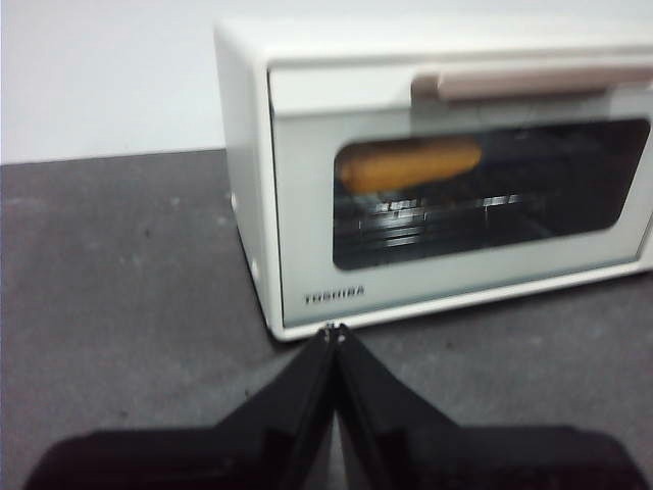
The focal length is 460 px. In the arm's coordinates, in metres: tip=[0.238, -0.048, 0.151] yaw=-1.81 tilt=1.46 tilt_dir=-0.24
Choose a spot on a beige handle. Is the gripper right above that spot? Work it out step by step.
Beige handle: pixel (463, 86)
Spot straight below the gripper: below the image
Offset right in the image ≈ 0.063 m
Offset up in the image ≈ 0.145 m
Image right, in the arm's axes = (cos(yaw), sin(yaw)) = (cos(-1.81), sin(-1.81)) = (-0.237, -0.972)
Image up, in the arm's axes = (-sin(yaw), cos(yaw)) = (0.972, -0.237)
Move = offset right × image right + offset up × image up = 0.063 × (-0.237, -0.972) + 0.145 × (0.972, -0.237) = (0.126, -0.096) m
Goal = tip + move = (0.238, -0.048) + (0.126, -0.096) = (0.364, -0.144) m
Distance to move = √(0.126² + (-0.096)²) = 0.158 m
Lined up (within 0.02 m)? 0.158 ≥ 0.02, so no
